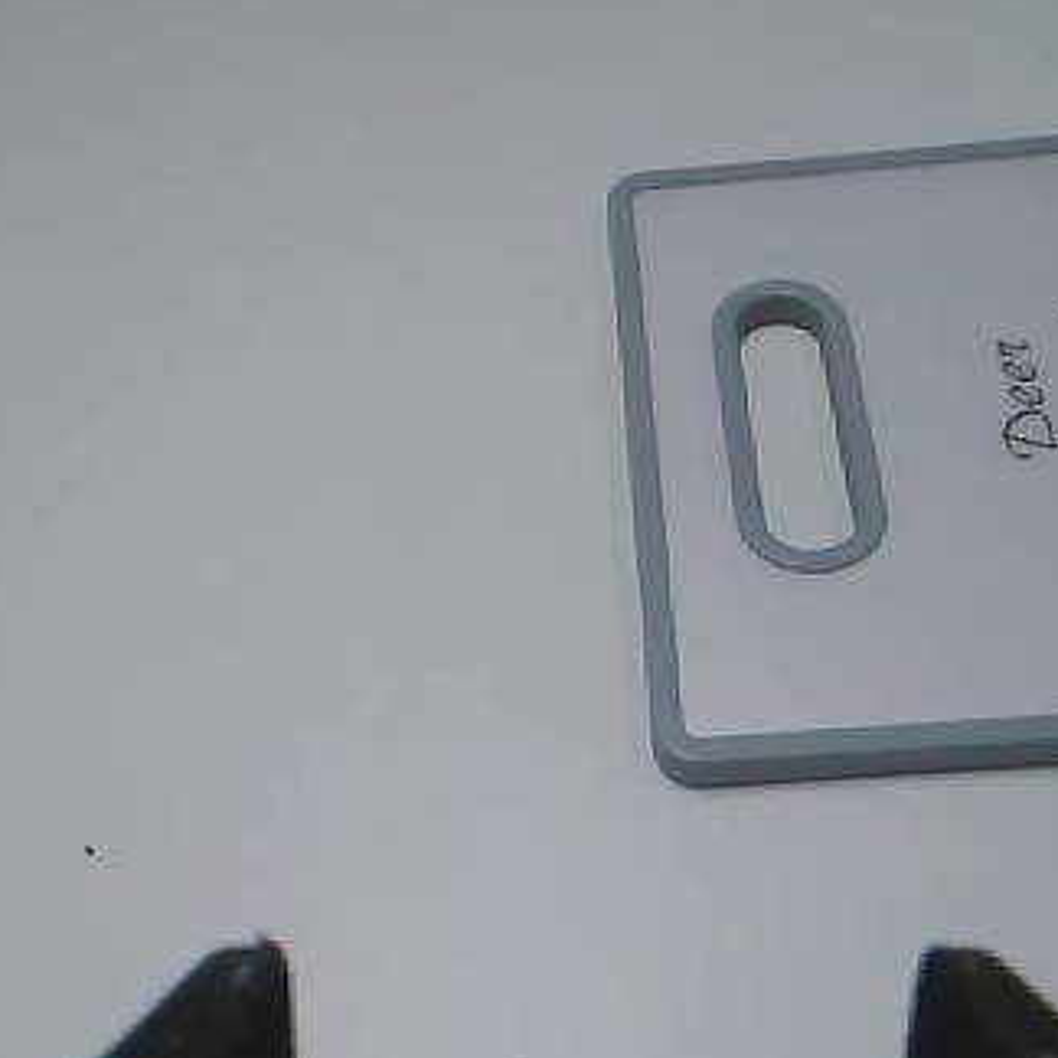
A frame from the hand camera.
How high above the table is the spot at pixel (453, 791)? 0.0 cm
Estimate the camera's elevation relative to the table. 33.7 cm
